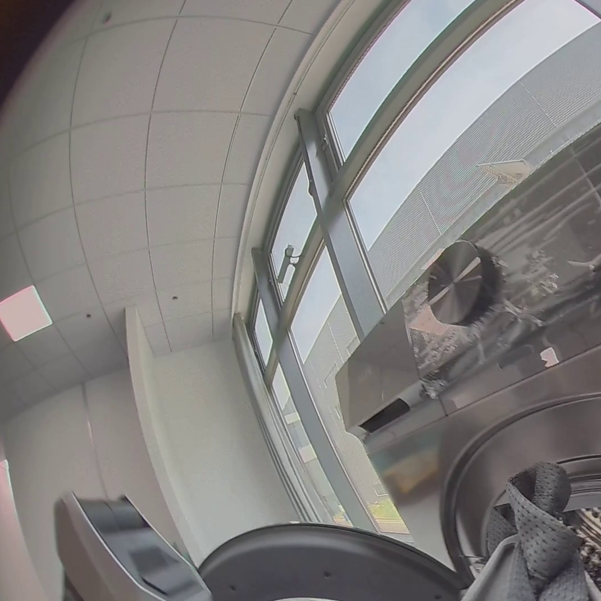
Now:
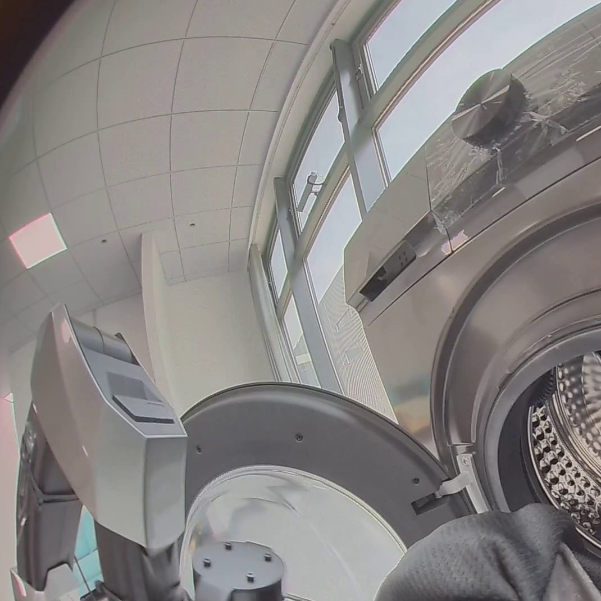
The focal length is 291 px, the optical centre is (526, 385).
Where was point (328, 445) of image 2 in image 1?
[355, 576]
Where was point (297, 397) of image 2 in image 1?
[322, 538]
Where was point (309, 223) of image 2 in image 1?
[290, 294]
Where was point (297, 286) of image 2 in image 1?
[283, 354]
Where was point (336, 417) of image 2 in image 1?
[360, 553]
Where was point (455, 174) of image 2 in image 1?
[438, 347]
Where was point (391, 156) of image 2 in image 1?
[364, 229]
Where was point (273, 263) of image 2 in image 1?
[257, 330]
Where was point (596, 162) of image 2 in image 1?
[573, 357]
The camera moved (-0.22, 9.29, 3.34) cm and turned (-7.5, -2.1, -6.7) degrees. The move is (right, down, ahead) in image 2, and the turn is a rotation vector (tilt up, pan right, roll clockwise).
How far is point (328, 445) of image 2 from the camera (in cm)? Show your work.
Same point in image 1: (355, 576)
Lens distortion: too large to triangulate
Depth: about 25.4 cm
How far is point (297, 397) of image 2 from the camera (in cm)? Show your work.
Same point in image 1: (322, 538)
Lens distortion: too large to triangulate
Depth: about 24.9 cm
